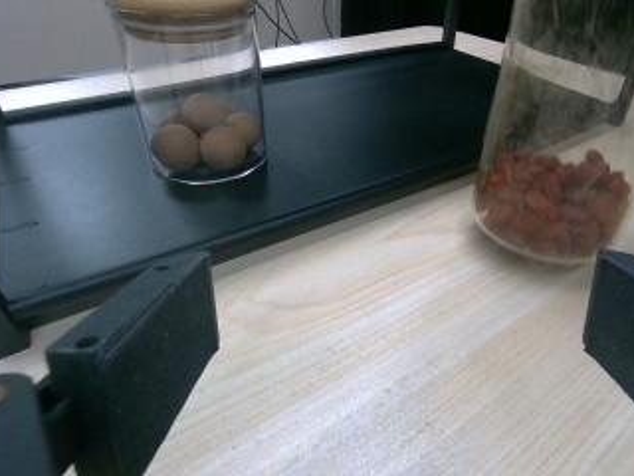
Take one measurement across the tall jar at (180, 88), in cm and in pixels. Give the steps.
Actual span ≈ 5.9 cm
Edges: (134, 94), (260, 80)
Apparent span = √((260 − 134)² + (94 − 80)²) = 127 px
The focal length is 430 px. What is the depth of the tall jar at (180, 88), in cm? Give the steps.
Distance from the camera = focal length × actual span ÷ apparent span = 430 × 5.9 ÷ 127 = 20.0 cm
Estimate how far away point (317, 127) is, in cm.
28.4
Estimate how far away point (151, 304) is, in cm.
7.1
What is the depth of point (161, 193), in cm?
21.6
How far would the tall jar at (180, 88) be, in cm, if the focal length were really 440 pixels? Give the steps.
Distance from the camera = focal length × actual span ÷ apparent span = 440 × 5.9 ÷ 127 = 20.4 cm
